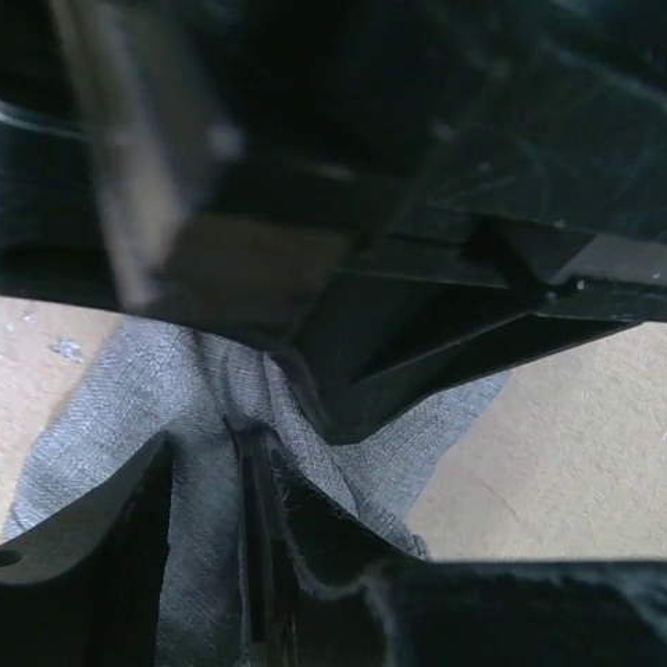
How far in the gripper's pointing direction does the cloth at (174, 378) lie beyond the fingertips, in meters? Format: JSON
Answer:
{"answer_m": 0.013}
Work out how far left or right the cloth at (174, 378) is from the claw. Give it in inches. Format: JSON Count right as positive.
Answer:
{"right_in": -0.4}
